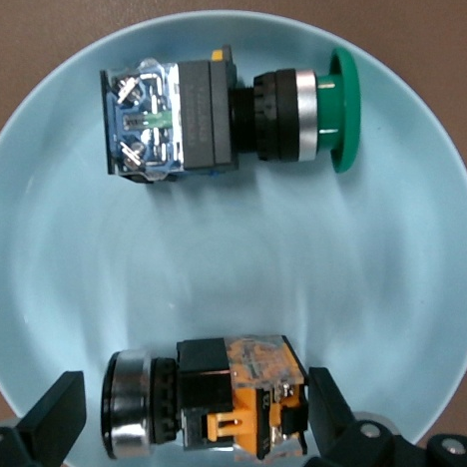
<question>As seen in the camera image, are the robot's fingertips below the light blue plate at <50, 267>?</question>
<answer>yes</answer>
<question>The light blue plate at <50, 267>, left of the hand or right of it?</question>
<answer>left</answer>
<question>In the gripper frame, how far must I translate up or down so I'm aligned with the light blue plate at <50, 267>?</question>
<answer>0.048 m up</answer>
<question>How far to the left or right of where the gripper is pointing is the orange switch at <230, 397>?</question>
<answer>0.013 m right</answer>
